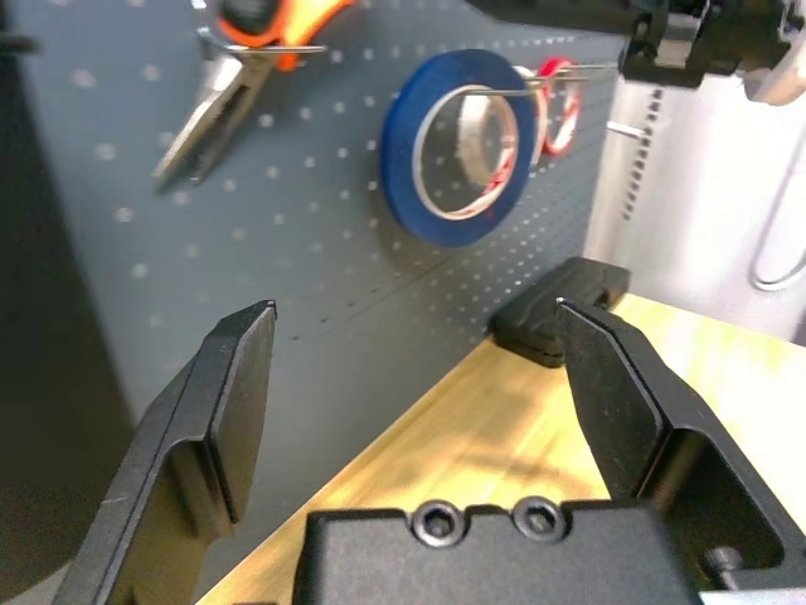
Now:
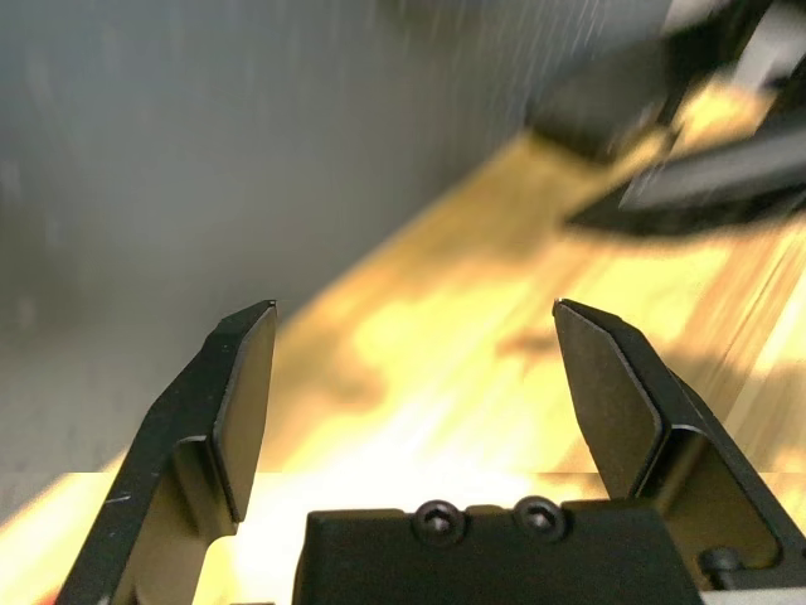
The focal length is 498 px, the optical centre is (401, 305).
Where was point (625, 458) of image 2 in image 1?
on the gripper
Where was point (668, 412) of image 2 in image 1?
on the gripper
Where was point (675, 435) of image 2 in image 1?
on the gripper
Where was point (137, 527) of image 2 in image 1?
on the gripper
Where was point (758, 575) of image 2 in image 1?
on the gripper
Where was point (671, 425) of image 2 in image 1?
on the gripper
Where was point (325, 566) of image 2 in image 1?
on the gripper
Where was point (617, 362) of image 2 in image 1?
on the gripper
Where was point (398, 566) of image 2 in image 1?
on the gripper
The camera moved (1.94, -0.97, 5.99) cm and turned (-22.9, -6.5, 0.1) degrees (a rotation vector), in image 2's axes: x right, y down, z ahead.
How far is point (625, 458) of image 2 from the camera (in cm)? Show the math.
Match in image 1: it moves with the camera, so can't triangulate
Estimated depth: about 9.5 cm
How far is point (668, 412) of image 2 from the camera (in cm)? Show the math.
Match in image 1: it moves with the camera, so can't triangulate
Estimated depth: about 8.4 cm
